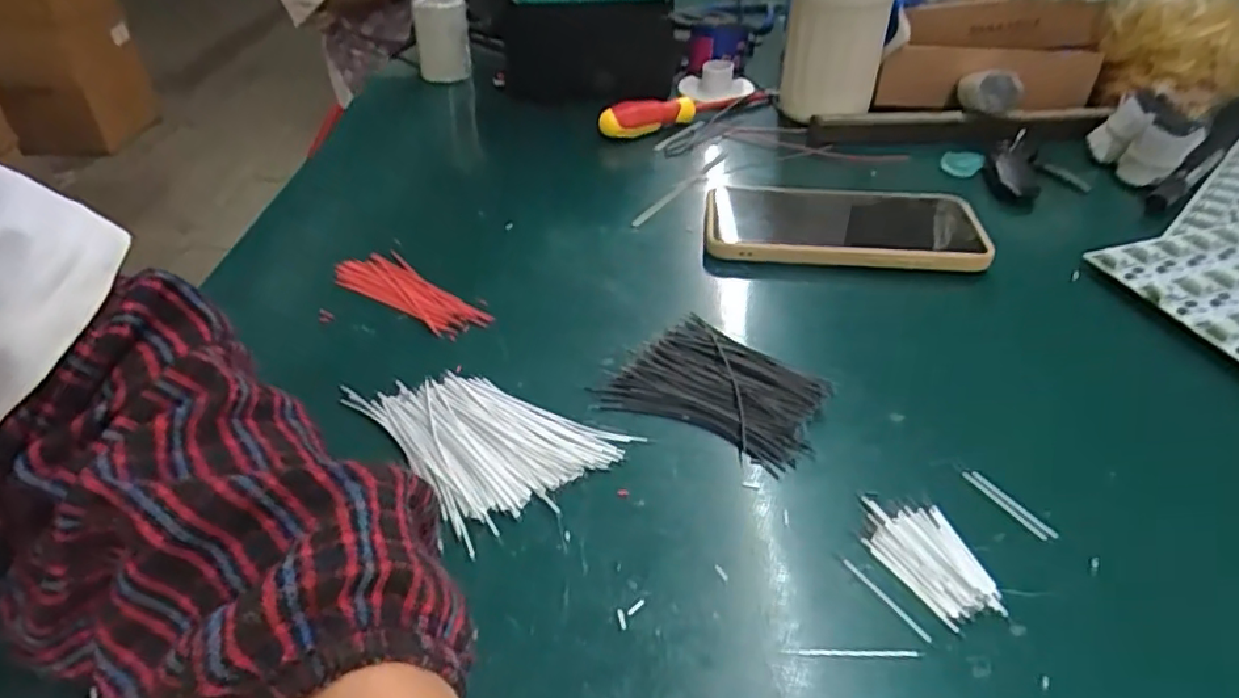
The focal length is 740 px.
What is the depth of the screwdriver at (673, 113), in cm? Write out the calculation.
Edges: (600, 112), (765, 99)
Physical size across the view ≈ 13.5 cm
Size in pixels = √((765 − 600)² + (112 − 99)²) = 166 px
Depth = focal length × physical size ÷ size in pixels = 740 × 13.5 ÷ 166 = 60.2 cm
